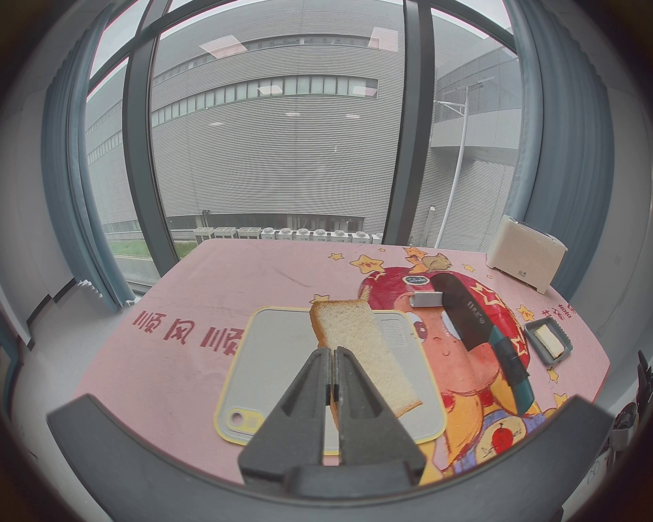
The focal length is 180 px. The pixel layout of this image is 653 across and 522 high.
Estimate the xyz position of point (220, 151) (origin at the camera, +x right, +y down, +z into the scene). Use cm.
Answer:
(-48.7, -51.6, 67.0)

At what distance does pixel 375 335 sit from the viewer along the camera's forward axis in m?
0.104

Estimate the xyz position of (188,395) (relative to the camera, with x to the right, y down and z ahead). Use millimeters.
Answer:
(-170, 163, 156)

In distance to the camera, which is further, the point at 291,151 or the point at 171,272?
the point at 291,151

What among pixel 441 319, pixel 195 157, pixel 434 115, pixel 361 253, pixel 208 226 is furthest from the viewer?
pixel 208 226

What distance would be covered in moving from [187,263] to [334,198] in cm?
65.2

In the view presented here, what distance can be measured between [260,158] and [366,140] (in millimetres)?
473

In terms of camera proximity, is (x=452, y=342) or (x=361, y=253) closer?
(x=452, y=342)

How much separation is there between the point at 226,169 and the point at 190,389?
2.864ft

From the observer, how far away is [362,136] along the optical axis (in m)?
0.656

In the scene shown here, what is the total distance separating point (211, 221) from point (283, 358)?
0.938 m

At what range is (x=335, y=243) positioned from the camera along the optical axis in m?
0.520

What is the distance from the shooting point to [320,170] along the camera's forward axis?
74.1 centimetres

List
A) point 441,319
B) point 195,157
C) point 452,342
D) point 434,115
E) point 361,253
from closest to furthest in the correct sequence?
point 452,342, point 441,319, point 361,253, point 434,115, point 195,157

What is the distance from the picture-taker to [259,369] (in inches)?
7.87

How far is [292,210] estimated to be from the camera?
850 millimetres

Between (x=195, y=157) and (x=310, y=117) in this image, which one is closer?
(x=310, y=117)

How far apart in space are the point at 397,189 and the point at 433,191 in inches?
8.21

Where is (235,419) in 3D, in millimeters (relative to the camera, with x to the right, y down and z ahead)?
(-97, 169, 143)

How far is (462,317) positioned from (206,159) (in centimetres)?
108.3

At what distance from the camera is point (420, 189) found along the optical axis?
0.702m

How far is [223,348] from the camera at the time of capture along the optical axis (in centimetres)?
22.1

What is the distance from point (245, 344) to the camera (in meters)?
0.229
